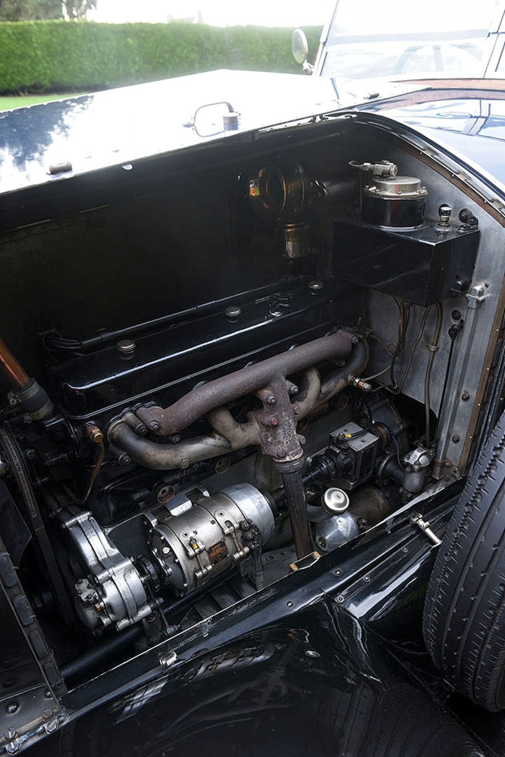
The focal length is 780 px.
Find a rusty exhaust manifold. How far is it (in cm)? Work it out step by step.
Location: (257, 425)
Edges: (130, 456), (366, 363)
Apparent size = √((366 − 130)² + (456 − 363)²) = 254 px
Actual size ≈ 47.5 cm
Depth = focal length × actual size / apparent size = 780 × 47.5 / 254 = 145.9 cm
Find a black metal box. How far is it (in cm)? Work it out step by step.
Location: (405, 260)
Edges: (334, 251), (472, 266)
Apparent size = √((472 − 334)² + (266 − 251)²) = 139 px
Actual size ≈ 25.6 cm
Depth = focal length × actual size / apparent size = 780 × 25.6 / 139 = 143.7 cm
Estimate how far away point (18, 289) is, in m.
1.421
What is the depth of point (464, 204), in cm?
144.0
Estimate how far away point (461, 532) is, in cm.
123.2
